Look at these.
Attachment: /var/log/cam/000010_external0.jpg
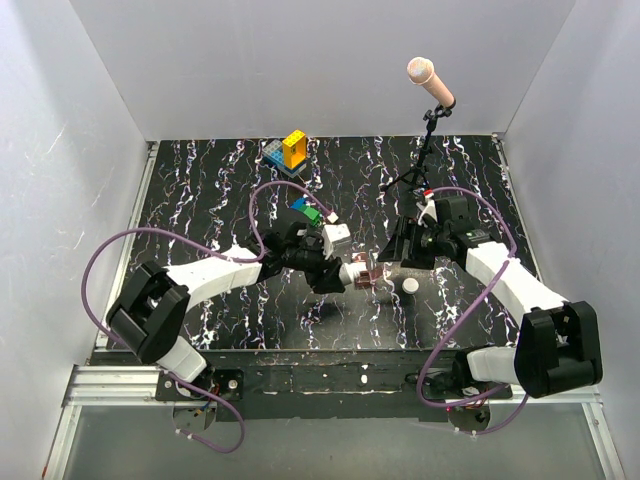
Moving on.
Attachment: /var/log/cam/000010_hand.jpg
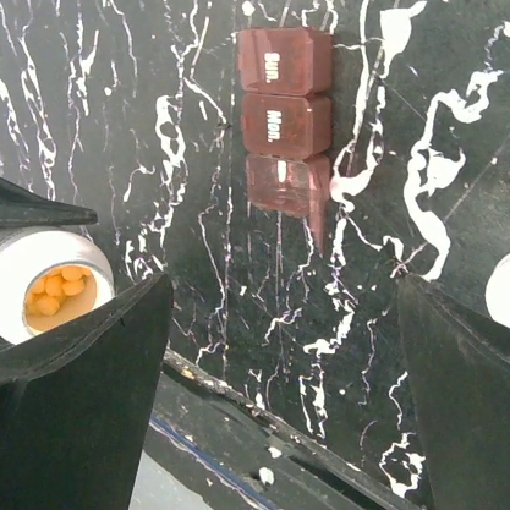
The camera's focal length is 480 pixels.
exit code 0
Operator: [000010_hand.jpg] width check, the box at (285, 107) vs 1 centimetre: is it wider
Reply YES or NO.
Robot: YES
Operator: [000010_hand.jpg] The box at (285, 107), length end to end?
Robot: It's about 4.3 centimetres long.
